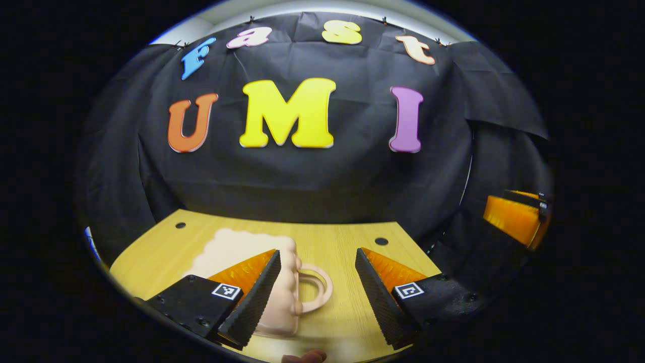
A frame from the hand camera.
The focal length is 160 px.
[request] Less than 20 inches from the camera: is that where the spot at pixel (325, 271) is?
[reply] Yes.
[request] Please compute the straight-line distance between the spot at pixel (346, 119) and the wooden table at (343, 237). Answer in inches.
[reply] 18.7 inches or so.
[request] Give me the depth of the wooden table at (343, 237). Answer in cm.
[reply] It's roughly 55.1 centimetres from the lens.
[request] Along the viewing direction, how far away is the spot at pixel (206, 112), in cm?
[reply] Approximately 46.2 centimetres.
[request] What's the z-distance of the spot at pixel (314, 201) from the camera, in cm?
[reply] 59.4 centimetres.
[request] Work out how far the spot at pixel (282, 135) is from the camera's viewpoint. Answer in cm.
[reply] The camera is 51.2 centimetres from the spot at pixel (282, 135).
